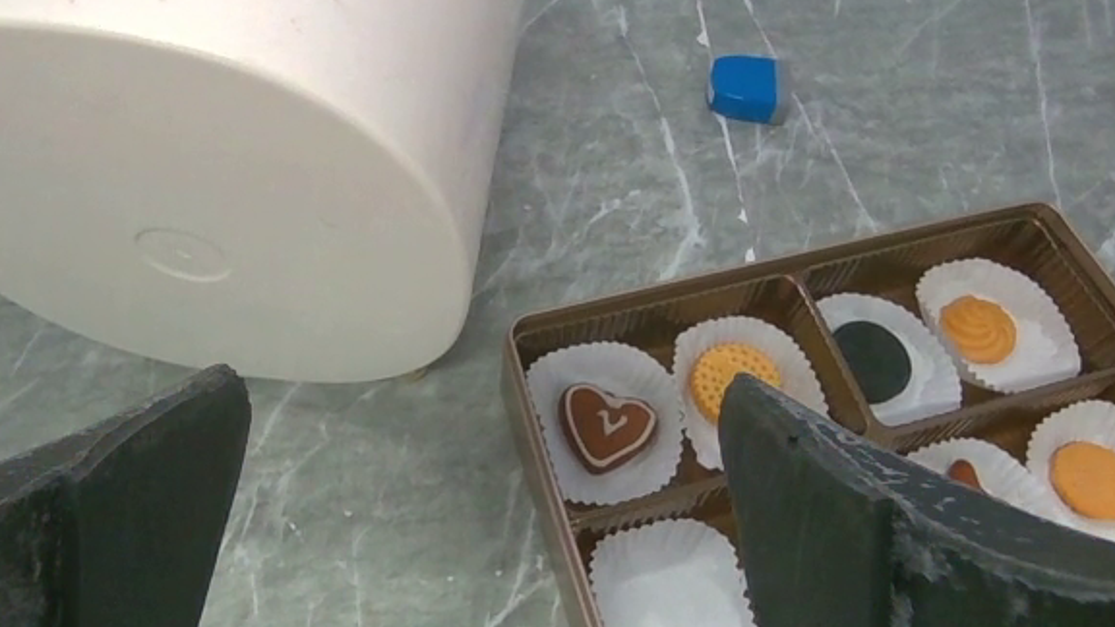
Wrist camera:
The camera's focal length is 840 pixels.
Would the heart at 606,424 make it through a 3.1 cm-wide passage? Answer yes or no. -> no
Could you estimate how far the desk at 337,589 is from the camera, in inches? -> Close to 15.3 in.
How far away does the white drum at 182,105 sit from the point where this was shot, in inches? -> 9.9 in or so.
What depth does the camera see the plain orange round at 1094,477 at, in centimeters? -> Maybe 42.7 cm.
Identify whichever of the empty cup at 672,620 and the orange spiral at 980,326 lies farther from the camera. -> It would be the orange spiral.
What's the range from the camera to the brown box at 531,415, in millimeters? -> The depth is 392 mm.
